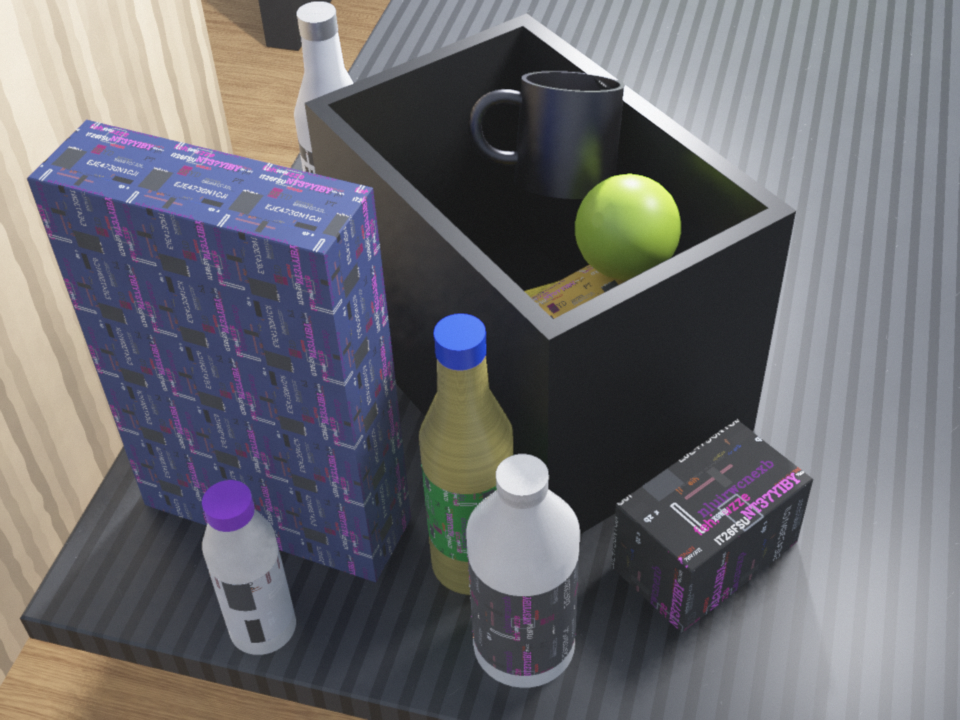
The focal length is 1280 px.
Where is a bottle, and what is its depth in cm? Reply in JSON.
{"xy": [246, 570], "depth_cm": 79.8}
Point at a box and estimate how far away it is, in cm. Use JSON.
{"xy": [236, 334], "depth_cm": 76.2}
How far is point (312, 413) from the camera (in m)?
0.789
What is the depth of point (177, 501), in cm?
93.5
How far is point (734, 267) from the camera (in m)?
0.830
